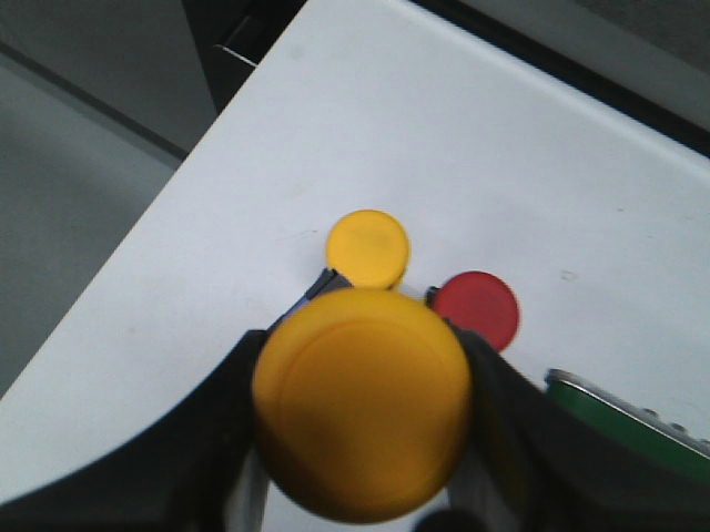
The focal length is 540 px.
### Say the depth of the spot at pixel 178,482.
a. 9.1 centimeters b. 6.4 centimeters
b

### farther from camera: the spot at pixel 503,348 or the spot at pixel 579,133?
a. the spot at pixel 579,133 b. the spot at pixel 503,348
a

### Report the depth value at the spot at pixel 375,497.
a. 14.7 centimeters b. 5.8 centimeters c. 9.2 centimeters d. 23.3 centimeters
c

### Is the spot at pixel 342,188 less than 50 centimeters out from the lens?
a. Yes b. No
a

### Estimate depth: the spot at pixel 73,489.
a. 6.4 centimeters b. 14.7 centimeters c. 9.7 centimeters
a

### The spot at pixel 375,497 and the spot at pixel 707,490: distance?
a. 10.4 centimeters b. 4.9 centimeters
b

